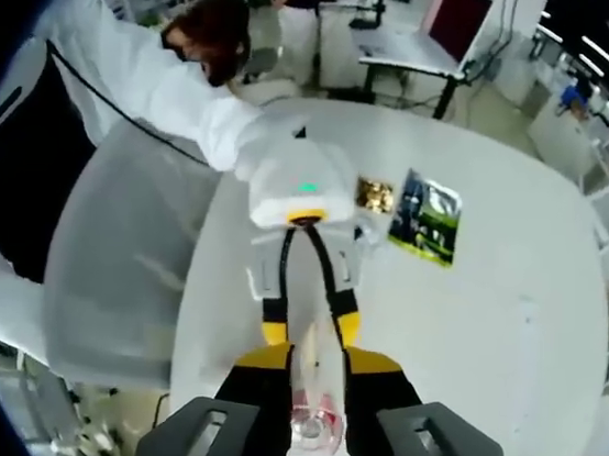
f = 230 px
> please estimate depth for the point at column 361, row 71
Tell me briefly.
Approximately 1458 mm.
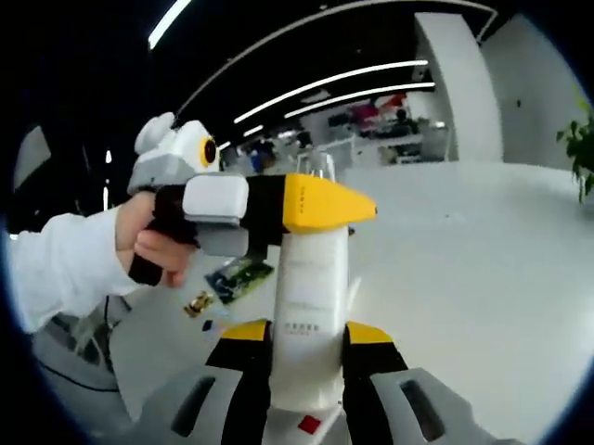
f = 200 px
> please estimate depth for the point at column 204, row 89
Tell me briefly.
Approximately 2491 mm.
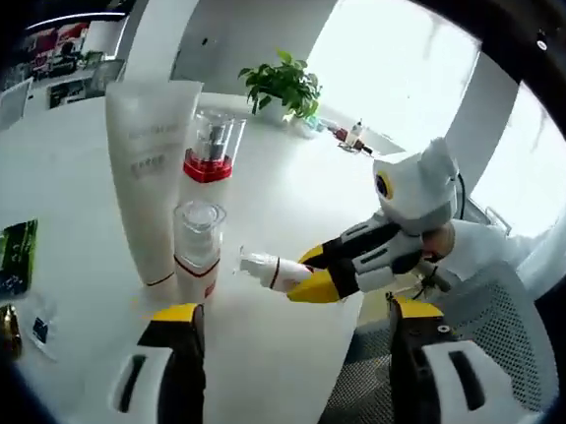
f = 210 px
> please estimate depth for the point at column 419, row 73
Tell me briefly.
Approximately 1527 mm.
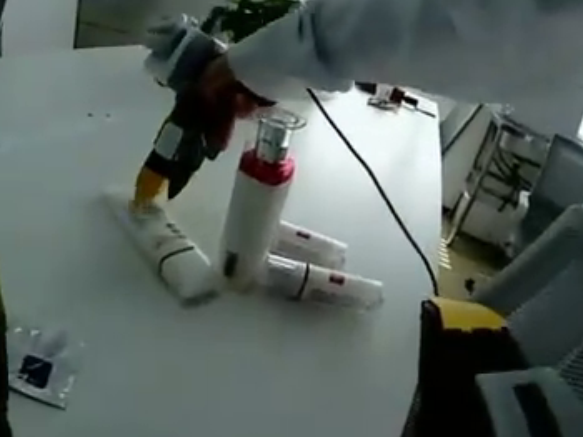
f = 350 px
> please estimate depth for the point at column 117, row 92
Tell me briefly.
Approximately 664 mm.
